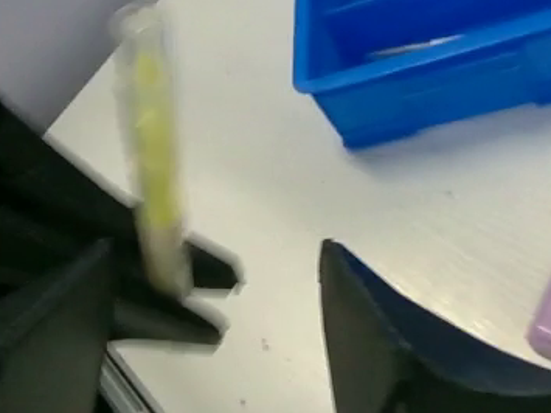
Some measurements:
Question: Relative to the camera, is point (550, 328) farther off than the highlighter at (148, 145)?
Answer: yes

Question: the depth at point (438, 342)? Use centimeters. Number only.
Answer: 8.8

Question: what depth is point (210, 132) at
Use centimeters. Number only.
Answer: 54.1

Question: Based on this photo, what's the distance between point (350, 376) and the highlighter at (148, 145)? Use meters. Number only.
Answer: 0.055

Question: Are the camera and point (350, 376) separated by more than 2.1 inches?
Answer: yes

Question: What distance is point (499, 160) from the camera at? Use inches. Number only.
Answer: 15.9

